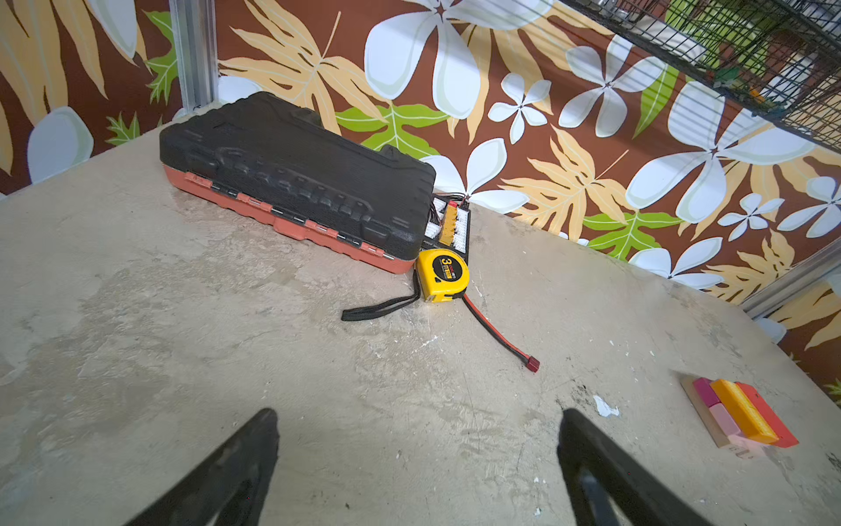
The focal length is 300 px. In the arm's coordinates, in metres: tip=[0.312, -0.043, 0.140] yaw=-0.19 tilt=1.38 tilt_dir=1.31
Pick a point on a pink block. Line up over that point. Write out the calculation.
Pink block: pixel (722, 417)
Going straight down, the gripper lands: below the image
Offset right in the image ≈ 0.408 m
Offset up in the image ≈ 0.110 m
Image right, in the arm's axes = (cos(yaw), sin(yaw)) = (cos(-0.19), sin(-0.19)) = (0.982, -0.189)
Image up, in the arm's axes = (-sin(yaw), cos(yaw)) = (0.189, 0.982)
Move = offset right × image right + offset up × image up = 0.408 × (0.982, -0.189) + 0.110 × (0.189, 0.982) = (0.421, 0.031) m
New position = tip + move = (0.312, -0.043) + (0.421, 0.031) = (0.733, -0.012) m
Length of the move = √(0.421² + 0.031²) = 0.422 m
Lined up before moving (within 0.02 m)? 0.422 ≥ 0.02, so no
